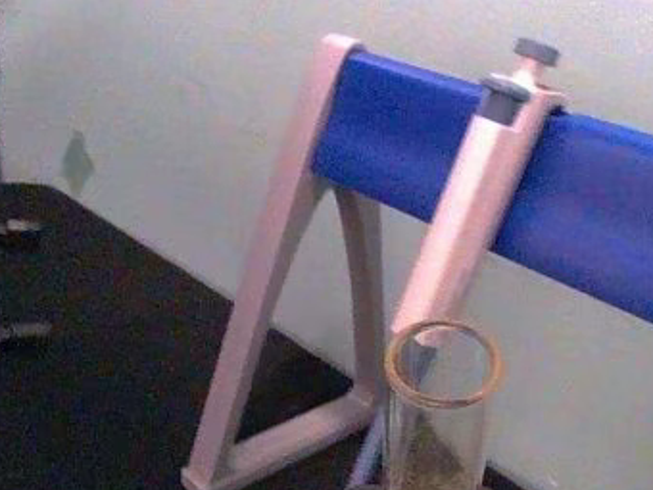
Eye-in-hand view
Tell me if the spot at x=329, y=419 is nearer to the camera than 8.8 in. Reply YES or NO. NO
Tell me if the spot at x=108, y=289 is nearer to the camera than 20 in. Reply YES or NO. NO
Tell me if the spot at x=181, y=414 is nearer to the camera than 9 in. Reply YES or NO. NO
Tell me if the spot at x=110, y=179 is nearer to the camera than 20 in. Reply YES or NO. NO
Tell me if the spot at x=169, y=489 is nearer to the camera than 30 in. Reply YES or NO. YES
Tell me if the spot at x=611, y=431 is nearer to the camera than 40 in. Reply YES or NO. YES
